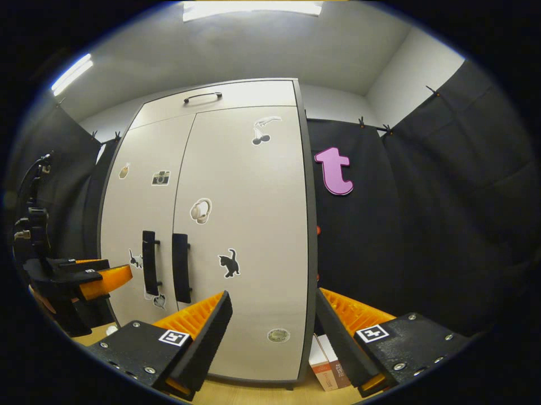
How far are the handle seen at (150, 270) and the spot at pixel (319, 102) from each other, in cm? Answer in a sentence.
In the real scene, the handle seen at (150, 270) and the spot at pixel (319, 102) are separated by 196.8 cm, point to point.

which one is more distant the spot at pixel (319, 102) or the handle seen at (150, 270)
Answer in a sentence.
Comparing the handle seen at (150, 270) and the spot at pixel (319, 102), the more distant object is the spot at pixel (319, 102).

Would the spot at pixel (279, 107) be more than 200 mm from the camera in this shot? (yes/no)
Yes

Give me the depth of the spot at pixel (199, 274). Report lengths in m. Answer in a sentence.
The z-distance from the camera to the spot at pixel (199, 274) is 0.288 m.

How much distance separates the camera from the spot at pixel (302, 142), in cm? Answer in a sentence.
The spot at pixel (302, 142) appears at a camera distance of 35.5 cm.

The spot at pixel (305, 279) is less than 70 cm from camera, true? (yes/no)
Yes

